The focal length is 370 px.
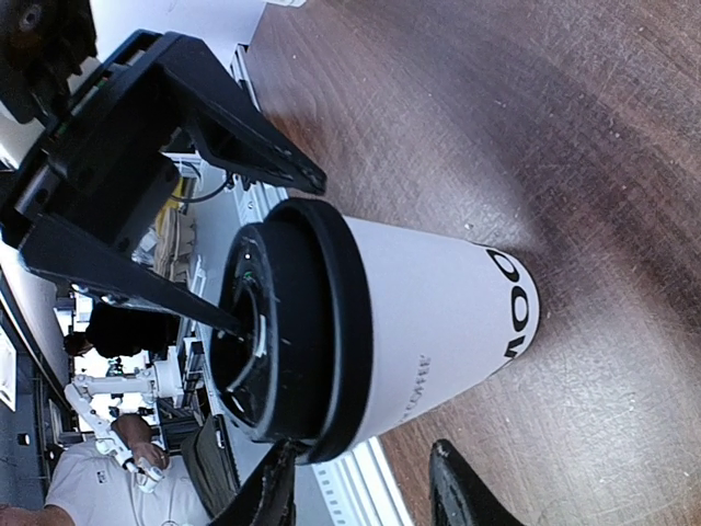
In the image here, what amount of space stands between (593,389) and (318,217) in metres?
0.140

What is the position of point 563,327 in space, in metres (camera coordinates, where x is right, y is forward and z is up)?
(0.095, 0.151, -0.031)

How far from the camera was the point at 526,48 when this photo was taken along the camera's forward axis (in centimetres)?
15.8

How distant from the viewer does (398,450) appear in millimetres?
244

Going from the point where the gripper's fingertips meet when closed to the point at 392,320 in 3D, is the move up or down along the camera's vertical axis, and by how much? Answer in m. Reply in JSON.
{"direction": "up", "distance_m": 0.039}

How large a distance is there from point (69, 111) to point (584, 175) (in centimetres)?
21.0

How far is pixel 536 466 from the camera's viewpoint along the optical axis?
0.156 metres

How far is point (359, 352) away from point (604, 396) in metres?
0.124

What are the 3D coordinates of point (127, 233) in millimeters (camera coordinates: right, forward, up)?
(-102, 145, 12)

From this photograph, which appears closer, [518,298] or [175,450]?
[518,298]

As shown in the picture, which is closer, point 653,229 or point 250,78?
point 653,229

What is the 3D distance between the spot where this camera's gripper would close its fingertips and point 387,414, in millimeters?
15

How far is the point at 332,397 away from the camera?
0.285 ft

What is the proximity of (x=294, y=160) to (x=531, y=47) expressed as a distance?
0.138m

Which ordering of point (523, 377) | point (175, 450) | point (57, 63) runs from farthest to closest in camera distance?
point (175, 450) → point (523, 377) → point (57, 63)

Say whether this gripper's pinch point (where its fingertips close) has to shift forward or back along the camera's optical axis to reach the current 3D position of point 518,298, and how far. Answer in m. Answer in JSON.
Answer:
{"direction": "forward", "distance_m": 0.054}

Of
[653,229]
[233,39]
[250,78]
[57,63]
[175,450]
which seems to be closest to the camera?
[57,63]

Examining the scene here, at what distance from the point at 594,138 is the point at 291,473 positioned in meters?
0.172

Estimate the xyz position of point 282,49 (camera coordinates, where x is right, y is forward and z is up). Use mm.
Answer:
(-93, 413, 266)

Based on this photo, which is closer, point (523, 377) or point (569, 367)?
point (569, 367)

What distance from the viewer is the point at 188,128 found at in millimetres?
145

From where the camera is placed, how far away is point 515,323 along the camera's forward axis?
141 millimetres

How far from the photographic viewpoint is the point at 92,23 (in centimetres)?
7.2

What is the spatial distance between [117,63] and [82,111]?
0.086ft

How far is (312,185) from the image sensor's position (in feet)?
0.442

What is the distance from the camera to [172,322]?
2.476 meters

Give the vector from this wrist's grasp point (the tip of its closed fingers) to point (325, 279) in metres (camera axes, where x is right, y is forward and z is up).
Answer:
(-0.009, 0.001, 0.050)
